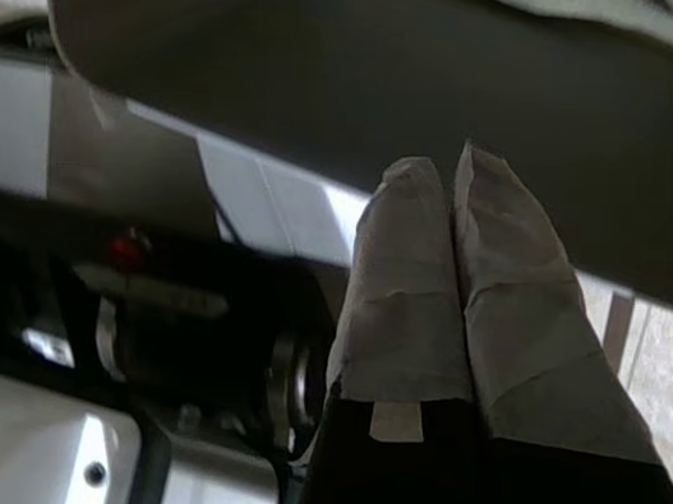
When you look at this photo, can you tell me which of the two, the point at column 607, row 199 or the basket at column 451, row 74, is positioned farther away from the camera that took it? The basket at column 451, row 74 is farther.
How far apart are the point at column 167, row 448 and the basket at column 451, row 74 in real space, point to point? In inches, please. Best guess: 10.2 inches.
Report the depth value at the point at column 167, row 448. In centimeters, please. The depth is 39.7 centimeters.
